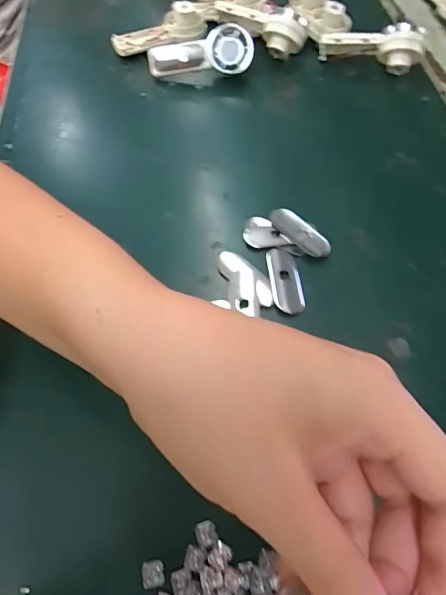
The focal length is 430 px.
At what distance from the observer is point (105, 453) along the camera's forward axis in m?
0.30

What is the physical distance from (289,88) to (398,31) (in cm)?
10.5

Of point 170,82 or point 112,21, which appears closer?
point 170,82

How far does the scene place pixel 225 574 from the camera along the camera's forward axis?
0.20 metres

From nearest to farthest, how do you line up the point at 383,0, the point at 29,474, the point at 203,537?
the point at 203,537 → the point at 29,474 → the point at 383,0

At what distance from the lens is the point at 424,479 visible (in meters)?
0.12

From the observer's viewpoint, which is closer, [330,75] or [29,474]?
[29,474]

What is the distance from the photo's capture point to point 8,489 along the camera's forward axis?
273 millimetres

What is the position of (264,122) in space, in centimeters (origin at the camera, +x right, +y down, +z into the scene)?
(4.2, -17.6, 43.8)

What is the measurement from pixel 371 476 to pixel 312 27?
43.1 centimetres

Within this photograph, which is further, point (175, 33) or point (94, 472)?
point (175, 33)

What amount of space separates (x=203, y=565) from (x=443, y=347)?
18.5cm

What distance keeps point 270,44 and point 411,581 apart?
43.8 centimetres

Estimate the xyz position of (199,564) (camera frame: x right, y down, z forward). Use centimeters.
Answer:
(-1.1, 12.8, 20.6)

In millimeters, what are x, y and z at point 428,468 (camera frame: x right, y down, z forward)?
(58, 48, 121)

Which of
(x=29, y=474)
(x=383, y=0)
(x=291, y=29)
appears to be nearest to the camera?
(x=29, y=474)

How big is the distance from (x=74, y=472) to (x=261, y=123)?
357 mm

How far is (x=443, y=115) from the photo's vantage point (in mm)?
384

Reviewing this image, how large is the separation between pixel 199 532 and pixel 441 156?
33.4 centimetres

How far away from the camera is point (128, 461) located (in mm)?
301

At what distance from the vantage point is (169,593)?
0.658ft

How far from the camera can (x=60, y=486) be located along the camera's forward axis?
0.934ft

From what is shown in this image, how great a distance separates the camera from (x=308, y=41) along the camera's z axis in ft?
1.45
